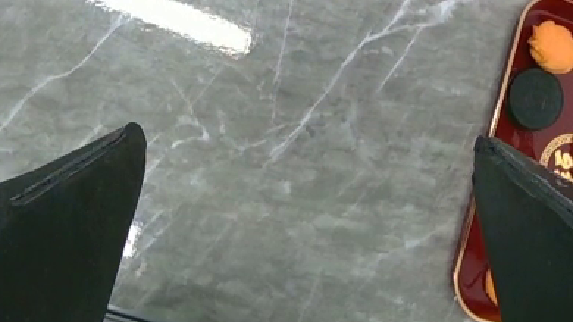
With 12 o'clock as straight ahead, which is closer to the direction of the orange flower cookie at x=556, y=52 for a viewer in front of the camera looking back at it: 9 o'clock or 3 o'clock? 9 o'clock
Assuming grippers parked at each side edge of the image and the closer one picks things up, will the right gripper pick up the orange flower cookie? yes
